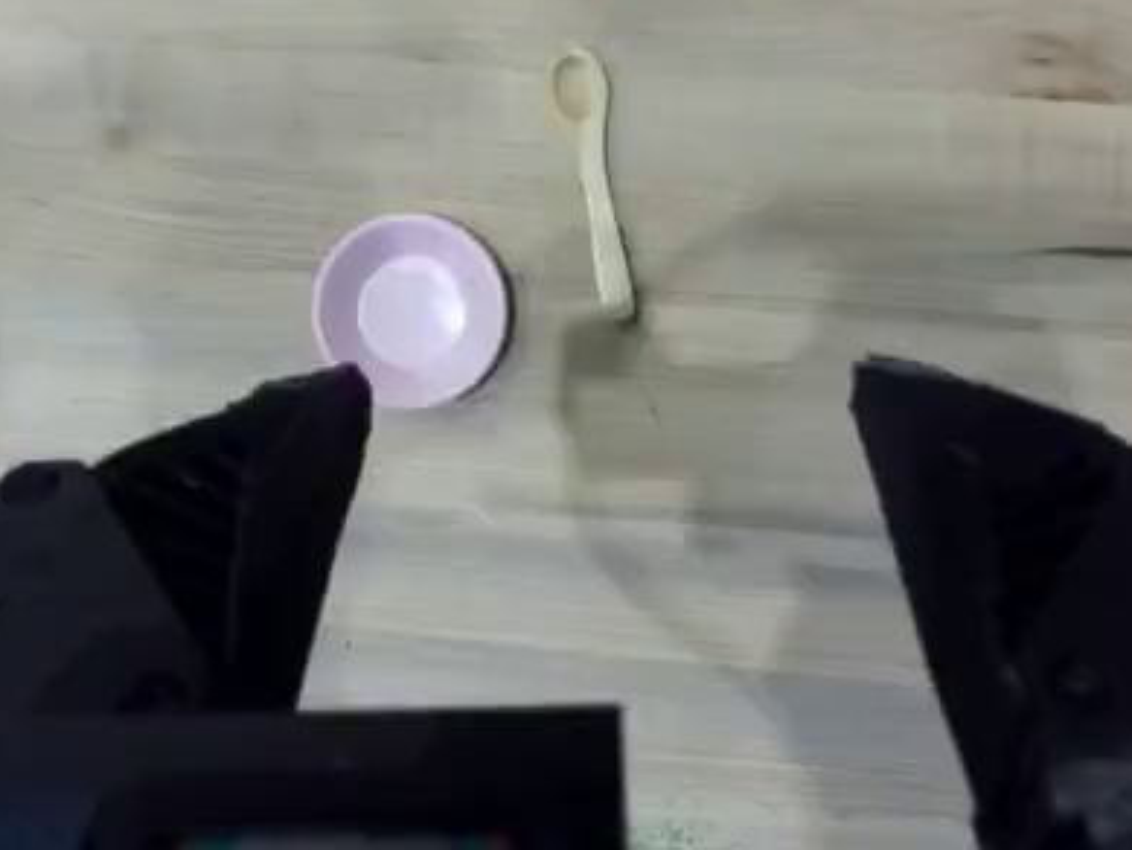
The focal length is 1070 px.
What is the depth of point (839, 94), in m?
0.424
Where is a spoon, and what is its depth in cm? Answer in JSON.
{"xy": [580, 80], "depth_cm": 43.1}
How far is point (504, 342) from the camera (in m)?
0.430
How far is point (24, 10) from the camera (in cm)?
44.7
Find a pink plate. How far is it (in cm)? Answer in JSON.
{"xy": [411, 315], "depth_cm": 43.5}
